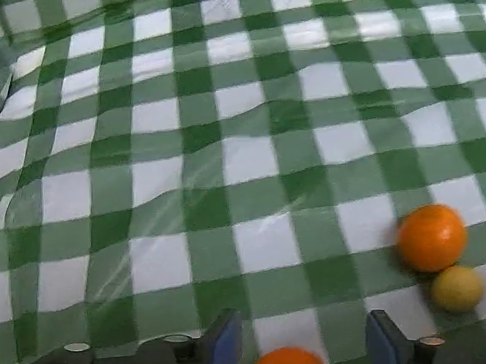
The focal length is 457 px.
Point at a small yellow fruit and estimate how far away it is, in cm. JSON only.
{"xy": [455, 287], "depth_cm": 23.1}
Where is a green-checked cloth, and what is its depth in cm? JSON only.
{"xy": [257, 107], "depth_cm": 30.5}
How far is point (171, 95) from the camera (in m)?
0.316
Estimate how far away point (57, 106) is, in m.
0.312
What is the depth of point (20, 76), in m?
0.335
